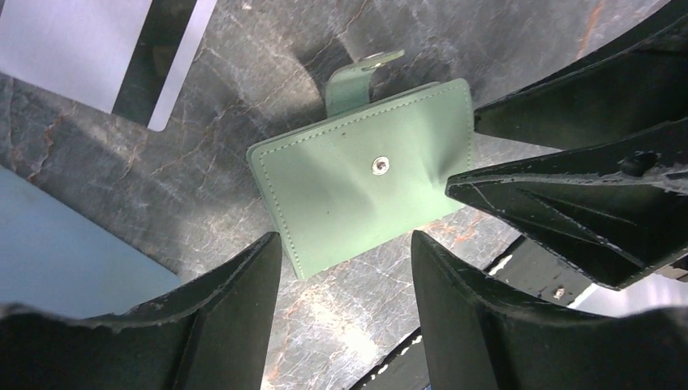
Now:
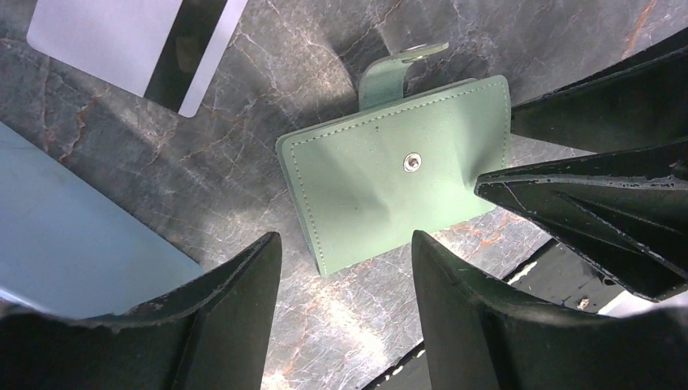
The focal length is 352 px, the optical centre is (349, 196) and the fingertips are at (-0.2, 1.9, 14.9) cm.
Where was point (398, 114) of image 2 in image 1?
[364, 120]
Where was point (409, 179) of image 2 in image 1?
[378, 182]
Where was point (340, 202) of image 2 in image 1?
[312, 207]
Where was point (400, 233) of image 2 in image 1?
[375, 234]
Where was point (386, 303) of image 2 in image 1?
[367, 303]
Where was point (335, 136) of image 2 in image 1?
[303, 144]
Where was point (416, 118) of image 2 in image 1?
[382, 123]
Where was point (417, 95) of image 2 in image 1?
[382, 100]
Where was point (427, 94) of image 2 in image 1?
[392, 99]
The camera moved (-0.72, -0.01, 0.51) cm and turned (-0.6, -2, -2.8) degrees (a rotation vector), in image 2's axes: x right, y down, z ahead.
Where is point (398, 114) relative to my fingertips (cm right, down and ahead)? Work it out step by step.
Same point in image 1: (364, 120)
Lens distortion: small
Without the rotation = (364, 120) rotated by (0.6, 2, 2.8) degrees = (380, 117)
Disparity in x = 380 − 398 = -18 px
Pixels from centre = 380 − 349 = 31 px
Depth = (focal length × move right − pixels from centre × move ahead) ÷ disparity = (352 × (-0.72) − 31 × 0.51) ÷ (-18) = (-253.44 − 15.81) ÷ (-18) = -269.25 ÷ (-18) = 15.0 cm
Right of the camera = (x − centre x) × depth ÷ focal length = (398 − 349) × 15.0 ÷ 352 = 2.1 cm
Down from the camera = (y − centre y) × depth ÷ focal length = (114 − 196) × 15.0 ÷ 352 = -3.5 cm
Offset = (right, down, depth) − fingertips = (2.1, -3.5, 15.0) − (-0.2, 1.9, 14.9) = (2.3, -5.4, 0.1) cm
Between the fingers? no
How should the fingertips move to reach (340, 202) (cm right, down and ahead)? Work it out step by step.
Same point in image 1: (312, 207)
Lens distortion: small
Without the rotation = (312, 207) rotated by (0.6, 2, 2.8) degrees = (324, 202)
Disparity in x = 324 − 340 = -16 px
Pixels from centre = 324 − 349 = -25 px
Depth = (focal length × move right − pixels from centre × move ahead) ÷ disparity = (352 × (-0.72) − (-25) × 0.51) ÷ (-16) = (-253.44 − (-12.75)) ÷ (-16) = -240.69 ÷ (-16) = 15.0 cm
Right of the camera = (x − centre x) × depth ÷ focal length = (340 − 349) × 15.0 ÷ 352 = -0.4 cm
Down from the camera = (y − centre y) × depth ÷ focal length = (202 − 196) × 15.0 ÷ 352 = 0.3 cm
Offset = (right, down, depth) − fingertips = (-0.4, 0.3, 15.0) − (-0.2, 1.9, 14.9) = (-0.2, -1.6, 0.1) cm
Between the fingers? maybe
